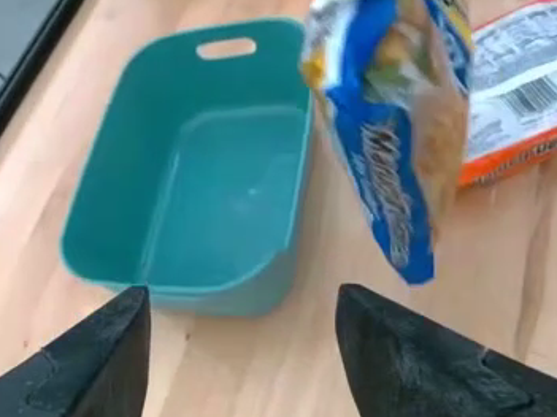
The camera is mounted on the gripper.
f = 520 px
<question>In three-dimensional space, how far apart are the point at (x=94, y=222) and the point at (x=194, y=105)? In m, please.</question>
<answer>Close to 0.141 metres.</answer>
<question>Do you think the point at (x=169, y=99) or the point at (x=21, y=157) is closer to the camera?</question>
<answer>The point at (x=169, y=99), it seems.</answer>
<question>When you look at this picture and think about how far things are from the camera, which would you say is nearer, the point at (x=30, y=108) or the point at (x=330, y=154)?</question>
<answer>Should be the point at (x=330, y=154).</answer>
<question>Tell me the distance from the viewpoint to the point at (x=94, y=222). In m, please.</question>
<answer>Its depth is about 0.343 metres.</answer>
